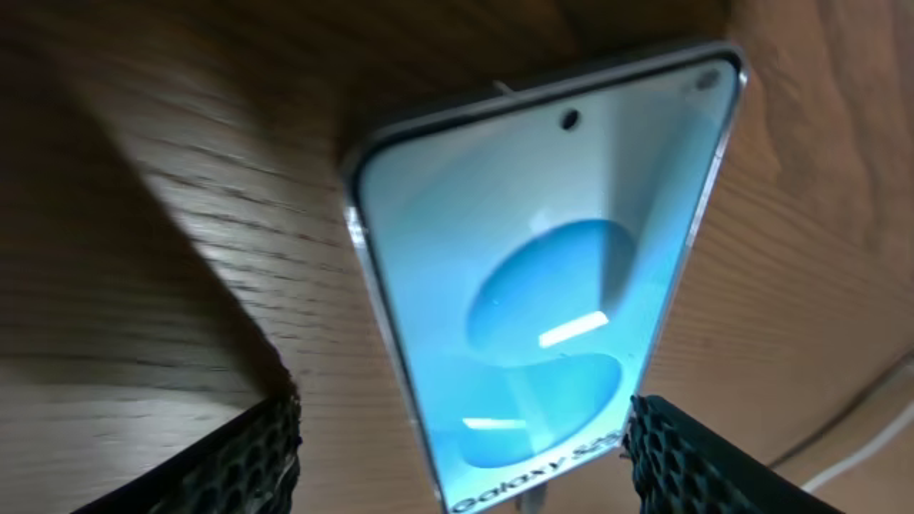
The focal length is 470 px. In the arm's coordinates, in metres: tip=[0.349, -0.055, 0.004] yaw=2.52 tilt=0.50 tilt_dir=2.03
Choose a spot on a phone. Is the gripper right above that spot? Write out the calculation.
Phone: at (531, 190)
Where the gripper would land: (438, 388)
Offset right in the image ≈ 0.016 m
Offset up in the image ≈ 0.047 m
Image right, in the arm's axes = (cos(yaw), sin(yaw)) = (cos(2.52), sin(2.52)) = (-0.813, 0.582)
Image up, in the arm's axes = (-sin(yaw), cos(yaw)) = (-0.582, -0.813)
Move = offset right × image right + offset up × image up = 0.016 × (-0.813, 0.582) + 0.047 × (-0.582, -0.813) = (-0.040, -0.029) m
Target = tip + move = (0.349, -0.055) + (-0.040, -0.029) = (0.309, -0.084) m
Length of the move = √((-0.040)² + (-0.029)²) = 0.049 m
Lined up (within 0.02 m)? 0.049 ≥ 0.02, so no
